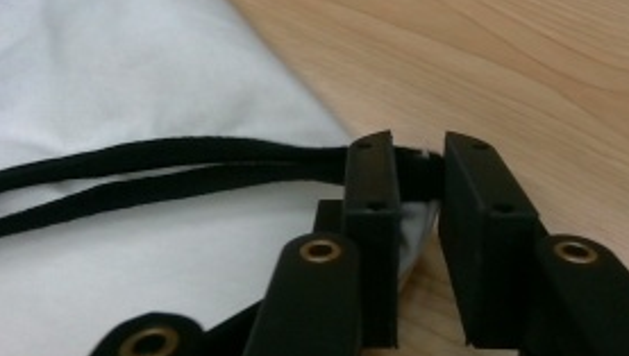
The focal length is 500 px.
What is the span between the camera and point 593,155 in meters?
0.12

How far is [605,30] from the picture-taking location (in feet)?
0.46

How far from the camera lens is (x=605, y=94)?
0.13 metres

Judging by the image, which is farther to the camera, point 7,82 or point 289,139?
point 7,82

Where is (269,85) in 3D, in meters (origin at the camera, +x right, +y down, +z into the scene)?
(-0.011, -0.024, 0.129)

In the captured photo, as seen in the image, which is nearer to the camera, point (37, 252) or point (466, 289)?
point (466, 289)

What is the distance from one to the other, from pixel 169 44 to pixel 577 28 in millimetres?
121

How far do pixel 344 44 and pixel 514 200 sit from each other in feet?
0.29

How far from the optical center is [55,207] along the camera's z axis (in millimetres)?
112

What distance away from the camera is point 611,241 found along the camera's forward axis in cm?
11.4

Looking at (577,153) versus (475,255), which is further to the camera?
(577,153)

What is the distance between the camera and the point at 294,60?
0.15 m

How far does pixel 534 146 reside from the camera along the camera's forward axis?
4.99 inches

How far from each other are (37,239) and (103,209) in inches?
0.53

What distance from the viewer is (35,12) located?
0.525ft

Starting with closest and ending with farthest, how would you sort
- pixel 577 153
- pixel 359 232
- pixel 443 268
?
pixel 359 232 < pixel 443 268 < pixel 577 153

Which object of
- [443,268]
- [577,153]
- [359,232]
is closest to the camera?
[359,232]

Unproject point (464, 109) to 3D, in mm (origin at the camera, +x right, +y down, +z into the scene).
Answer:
(42, -19, 133)

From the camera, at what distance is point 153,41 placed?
14.2cm

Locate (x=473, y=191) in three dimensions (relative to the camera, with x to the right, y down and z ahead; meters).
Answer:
(0.026, 0.002, 0.078)

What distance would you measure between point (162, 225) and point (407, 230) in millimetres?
51

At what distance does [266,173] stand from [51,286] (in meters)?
0.05
